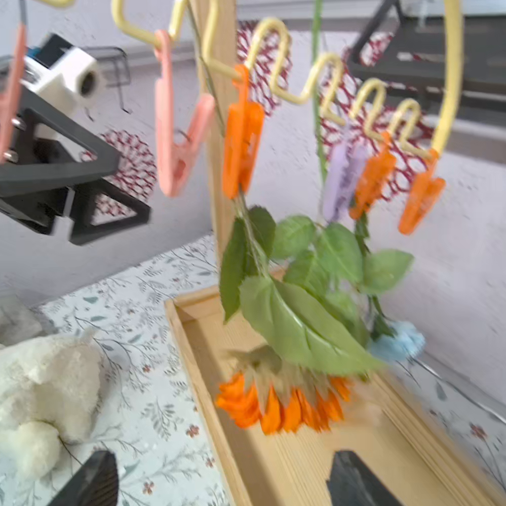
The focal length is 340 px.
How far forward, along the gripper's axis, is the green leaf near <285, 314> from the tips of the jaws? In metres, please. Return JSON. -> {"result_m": 0.127}
